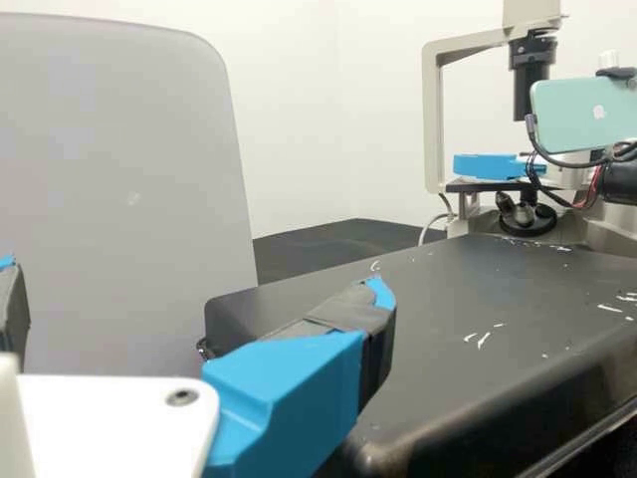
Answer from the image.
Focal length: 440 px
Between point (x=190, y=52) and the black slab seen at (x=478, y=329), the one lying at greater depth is point (x=190, y=52).
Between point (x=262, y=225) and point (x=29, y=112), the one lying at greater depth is point (x=262, y=225).
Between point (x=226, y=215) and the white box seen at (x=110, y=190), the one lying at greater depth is point (x=226, y=215).
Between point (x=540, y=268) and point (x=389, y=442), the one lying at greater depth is point (x=540, y=268).
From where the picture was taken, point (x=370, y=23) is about 52 inches away.
